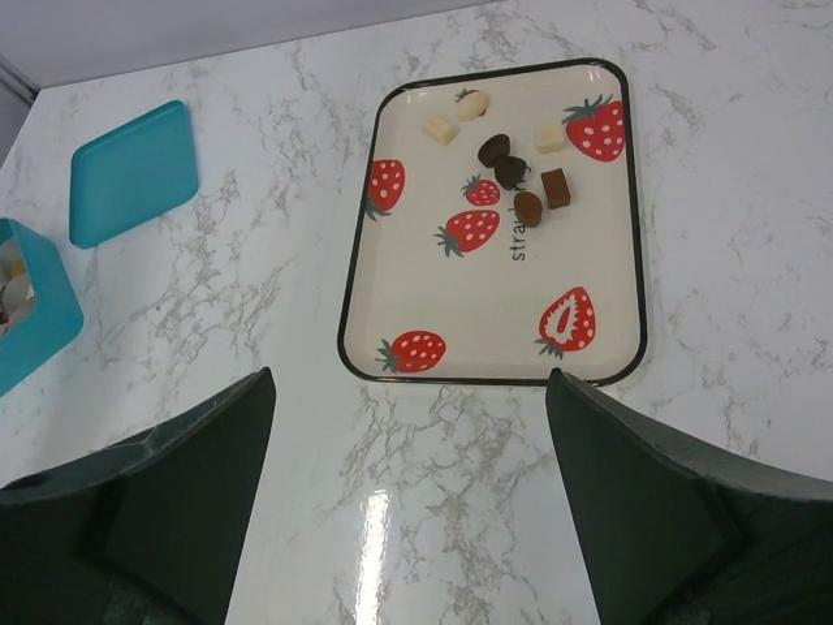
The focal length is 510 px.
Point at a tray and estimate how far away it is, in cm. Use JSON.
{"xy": [548, 296], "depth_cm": 44.9}
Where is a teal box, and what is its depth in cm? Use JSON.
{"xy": [54, 322], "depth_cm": 56.0}
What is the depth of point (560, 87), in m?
0.536
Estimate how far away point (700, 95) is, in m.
0.492
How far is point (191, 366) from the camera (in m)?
0.527
